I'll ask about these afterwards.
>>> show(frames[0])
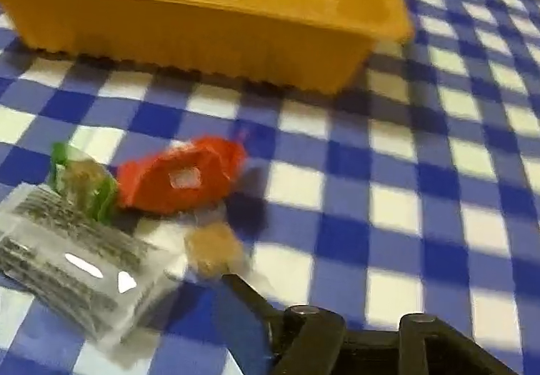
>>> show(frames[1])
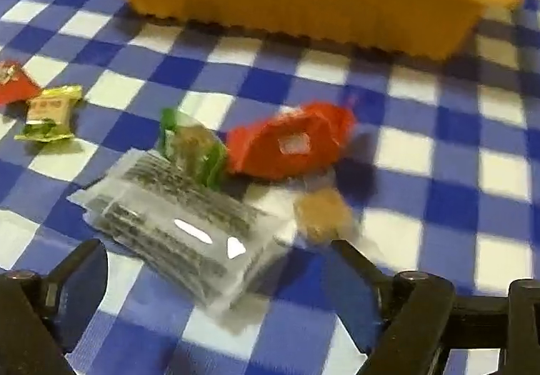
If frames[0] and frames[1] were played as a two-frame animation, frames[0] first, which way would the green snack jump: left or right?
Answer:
right
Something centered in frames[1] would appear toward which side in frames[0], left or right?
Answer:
left
